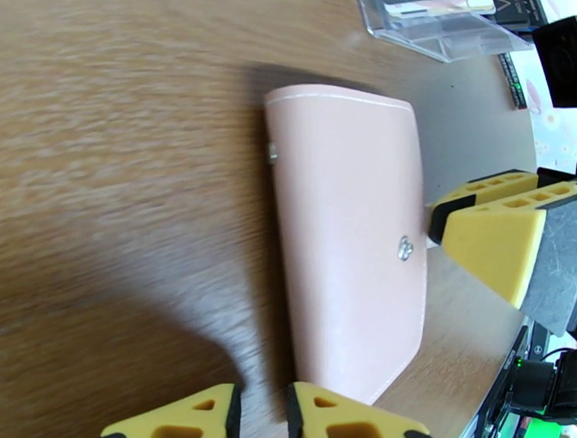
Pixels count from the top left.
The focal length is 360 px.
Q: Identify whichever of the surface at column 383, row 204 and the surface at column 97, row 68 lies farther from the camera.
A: surface at column 383, row 204
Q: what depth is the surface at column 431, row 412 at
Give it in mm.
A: 185
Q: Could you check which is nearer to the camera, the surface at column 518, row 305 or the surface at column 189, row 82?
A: surface at column 189, row 82
